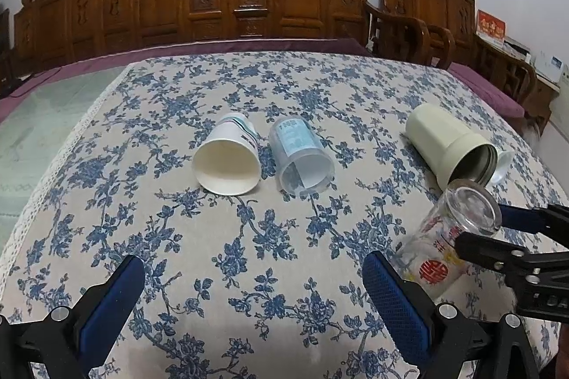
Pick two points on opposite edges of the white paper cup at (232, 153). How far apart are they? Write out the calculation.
Actual span ≈ 6.6 cm
Opposite edges: (192, 158), (258, 151)
Span in the image = √((258 − 192)² + (158 − 151)²) = 66 px
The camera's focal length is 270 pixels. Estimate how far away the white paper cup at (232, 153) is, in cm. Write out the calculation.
Depth = focal length × actual span ÷ span in the image = 270 × 6.6 ÷ 66 = 27.0 cm
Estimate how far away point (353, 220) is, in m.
0.266
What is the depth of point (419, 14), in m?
1.086
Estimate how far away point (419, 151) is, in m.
0.327
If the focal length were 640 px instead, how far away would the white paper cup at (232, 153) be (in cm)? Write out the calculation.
Depth = focal length × actual span ÷ span in the image = 640 × 6.6 ÷ 66 = 64.0 cm
